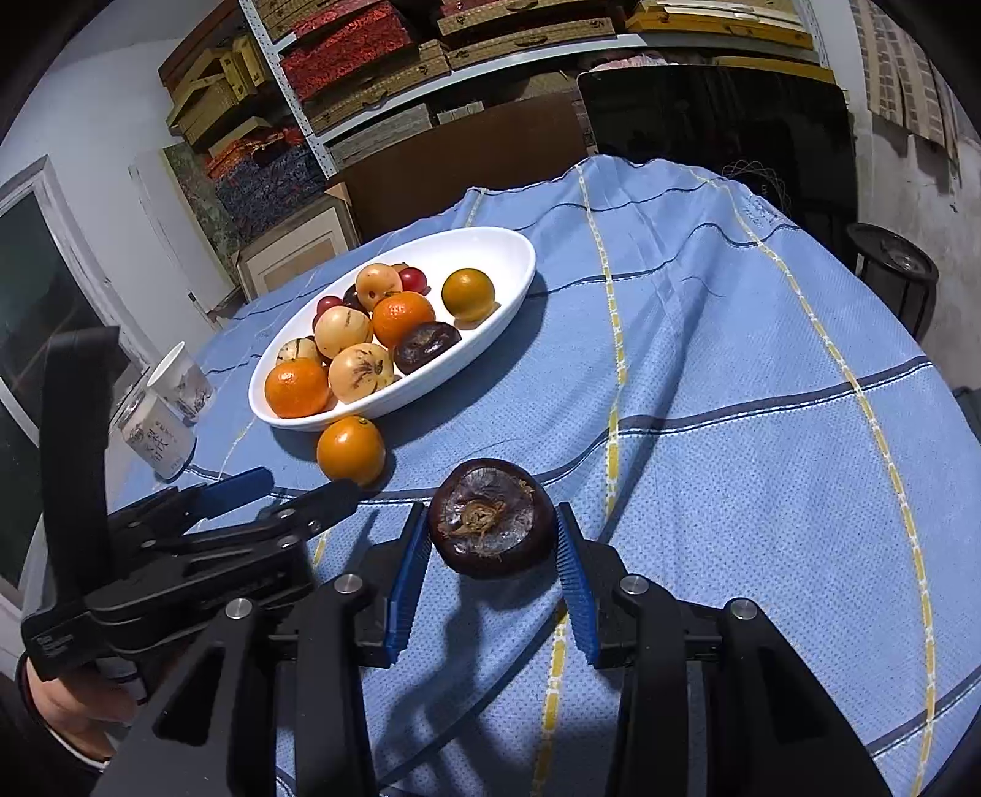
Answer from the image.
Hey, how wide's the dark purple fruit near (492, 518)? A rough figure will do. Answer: From the image, the width of the dark purple fruit near (492, 518) is estimated at 0.04 meters.
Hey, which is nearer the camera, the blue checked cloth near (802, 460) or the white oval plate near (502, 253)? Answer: Checking the blue checked cloth near (802, 460) against the white oval plate near (502, 253), the one with less depth is the blue checked cloth.
